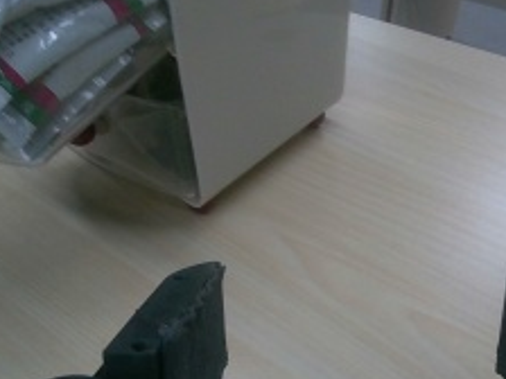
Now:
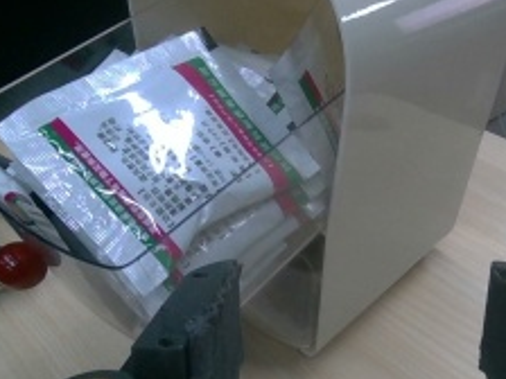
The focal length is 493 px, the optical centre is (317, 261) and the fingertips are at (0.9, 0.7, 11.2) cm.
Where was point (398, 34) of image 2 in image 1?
out of view
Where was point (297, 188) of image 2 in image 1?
out of view
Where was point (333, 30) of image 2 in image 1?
out of view
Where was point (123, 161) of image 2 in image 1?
out of view
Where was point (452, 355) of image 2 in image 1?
[361, 209]
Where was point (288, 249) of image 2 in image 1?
[131, 65]
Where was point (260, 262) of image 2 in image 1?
[101, 75]
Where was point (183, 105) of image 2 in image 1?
out of view
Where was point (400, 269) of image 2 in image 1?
[287, 129]
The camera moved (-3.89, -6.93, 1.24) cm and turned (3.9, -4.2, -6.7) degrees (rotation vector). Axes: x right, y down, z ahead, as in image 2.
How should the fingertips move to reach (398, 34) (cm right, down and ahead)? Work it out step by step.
Match in image 1: out of view, so can't triangulate
Depth by eye ≈ 17.5 cm
Right of the camera = (x - centre x) × depth / focal length = (398 - 317) × 17.5 / 493 = 2.9 cm
Down from the camera = (y - centre y) × depth / focal length = (34 - 261) × 17.5 / 493 = -8.1 cm
Offset = (right, down, depth) - fingertips = (2.9, -8.1, 17.5) - (0.9, 0.7, 11.2) = (2.0, -8.8, 6.3) cm
Is that point where the fingertips would close? no
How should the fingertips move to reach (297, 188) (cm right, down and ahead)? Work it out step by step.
Match in image 1: out of view, so can't triangulate
Depth by eye ≈ 18.4 cm
Right of the camera = (x - centre x) × depth / focal length = (297 - 317) × 18.4 / 493 = -0.7 cm
Down from the camera = (y - centre y) × depth / focal length = (188 - 261) × 18.4 / 493 = -2.7 cm
Offset = (right, down, depth) - fingertips = (-0.7, -2.7, 18.4) - (0.9, 0.7, 11.2) = (-1.6, -3.4, 7.2) cm
Is that point where the fingertips would close? no
